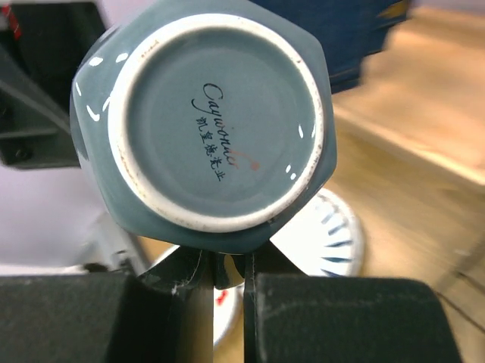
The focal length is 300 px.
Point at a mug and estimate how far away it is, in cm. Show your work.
Location: (202, 115)
Edge pixels: (71, 127), (333, 127)
Span in the image = 333 - 71 = 262 px
True span ≈ 7.3 cm
Depth = focal length · true span / span in the image = 300 · 7.3 / 262 = 8.4 cm
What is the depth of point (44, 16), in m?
0.21
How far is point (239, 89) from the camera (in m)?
0.08
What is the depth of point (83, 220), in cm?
82.4
